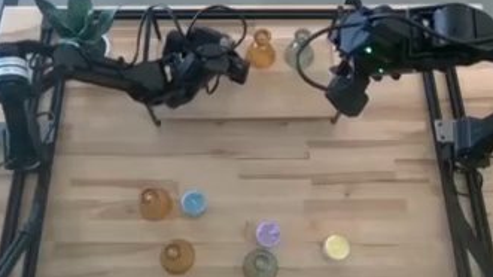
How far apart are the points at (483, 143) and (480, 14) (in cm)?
36.9
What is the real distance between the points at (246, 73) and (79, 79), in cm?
33.9
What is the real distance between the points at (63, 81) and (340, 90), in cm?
42.7
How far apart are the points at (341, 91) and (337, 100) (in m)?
0.016
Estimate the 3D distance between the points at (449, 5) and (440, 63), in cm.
8.0
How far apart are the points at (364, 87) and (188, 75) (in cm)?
30.9
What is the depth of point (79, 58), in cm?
74.2
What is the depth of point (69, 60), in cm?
72.3
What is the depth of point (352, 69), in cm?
74.6
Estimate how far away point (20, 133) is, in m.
0.869
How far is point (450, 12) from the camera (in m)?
0.602
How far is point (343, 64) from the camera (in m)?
0.762
